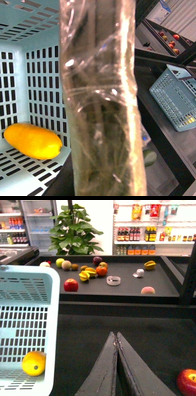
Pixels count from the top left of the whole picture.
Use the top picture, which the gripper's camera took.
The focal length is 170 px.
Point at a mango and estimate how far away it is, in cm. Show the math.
Position in the image: (32, 141)
Edges: (27, 156), (37, 126)
Apparent size = √((37 - 27)² + (156 - 126)²) = 32 px
Actual size ≈ 5.3 cm
Depth = focal length · actual size / apparent size = 170 · 5.3 / 32 = 28.2 cm
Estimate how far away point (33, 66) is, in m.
0.315
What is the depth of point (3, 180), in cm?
24.6
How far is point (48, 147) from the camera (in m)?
0.277
